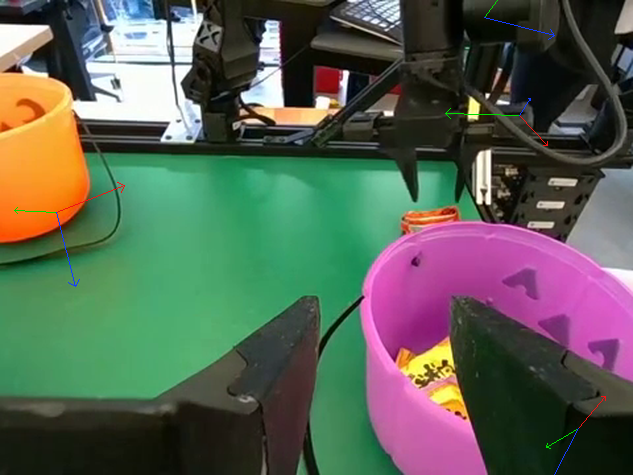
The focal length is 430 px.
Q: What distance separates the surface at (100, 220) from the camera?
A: 51.2 cm
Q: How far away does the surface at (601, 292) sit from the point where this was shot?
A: 29.8 cm
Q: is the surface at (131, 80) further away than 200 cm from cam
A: Yes
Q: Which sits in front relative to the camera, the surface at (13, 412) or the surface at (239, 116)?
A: The surface at (13, 412)
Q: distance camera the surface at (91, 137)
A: 63.7 cm
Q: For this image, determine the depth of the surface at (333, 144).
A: 64.2 cm
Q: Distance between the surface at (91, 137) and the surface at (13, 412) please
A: 69.2 cm
